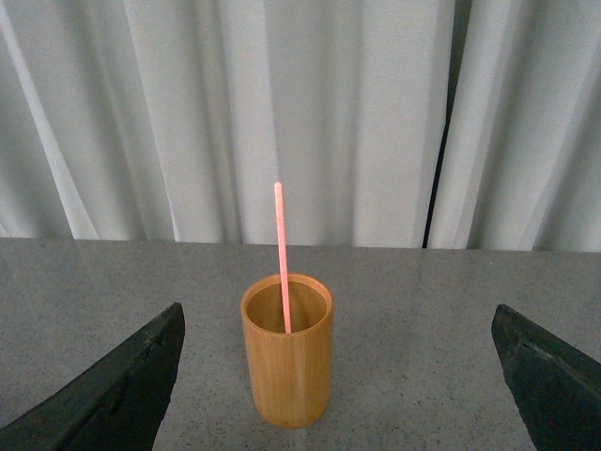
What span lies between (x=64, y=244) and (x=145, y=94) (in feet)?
1.070

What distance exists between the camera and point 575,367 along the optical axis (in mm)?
74

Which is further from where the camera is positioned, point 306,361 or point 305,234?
point 305,234

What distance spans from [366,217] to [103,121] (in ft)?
1.465

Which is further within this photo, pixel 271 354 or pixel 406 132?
pixel 406 132

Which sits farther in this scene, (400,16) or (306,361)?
(400,16)

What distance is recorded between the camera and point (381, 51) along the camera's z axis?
48.3 centimetres

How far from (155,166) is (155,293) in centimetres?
20.6

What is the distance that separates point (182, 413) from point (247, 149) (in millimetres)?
363

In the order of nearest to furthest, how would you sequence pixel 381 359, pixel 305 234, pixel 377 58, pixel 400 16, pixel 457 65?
pixel 381 359 → pixel 400 16 → pixel 377 58 → pixel 457 65 → pixel 305 234

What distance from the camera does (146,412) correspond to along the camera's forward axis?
8.0 centimetres

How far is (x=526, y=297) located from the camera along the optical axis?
1.723 feet

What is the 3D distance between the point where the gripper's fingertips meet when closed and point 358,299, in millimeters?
437

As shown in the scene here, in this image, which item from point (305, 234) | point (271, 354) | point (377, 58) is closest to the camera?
point (271, 354)

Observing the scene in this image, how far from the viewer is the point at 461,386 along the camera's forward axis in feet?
1.303

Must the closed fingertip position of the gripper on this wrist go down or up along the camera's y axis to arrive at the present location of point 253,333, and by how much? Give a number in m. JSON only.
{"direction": "down", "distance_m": 0.062}

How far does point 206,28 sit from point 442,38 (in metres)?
0.317

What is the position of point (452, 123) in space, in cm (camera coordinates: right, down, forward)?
(22.0, -15.6, 54.5)

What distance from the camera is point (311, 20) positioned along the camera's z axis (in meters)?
0.477

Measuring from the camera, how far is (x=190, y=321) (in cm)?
48.9

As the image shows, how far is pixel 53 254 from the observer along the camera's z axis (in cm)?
63.1

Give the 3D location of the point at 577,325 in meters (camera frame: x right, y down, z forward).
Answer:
(0.356, 0.123, 0.479)

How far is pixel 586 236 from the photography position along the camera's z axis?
0.629 m

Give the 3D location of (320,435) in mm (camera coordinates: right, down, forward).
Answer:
(18, 195, 353)

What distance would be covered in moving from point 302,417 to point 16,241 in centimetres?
62.7

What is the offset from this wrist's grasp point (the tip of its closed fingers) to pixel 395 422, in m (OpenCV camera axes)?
(0.084, 0.166, 0.263)

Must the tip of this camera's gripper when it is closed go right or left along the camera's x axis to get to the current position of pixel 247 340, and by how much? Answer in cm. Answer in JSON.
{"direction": "left", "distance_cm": 5.4}
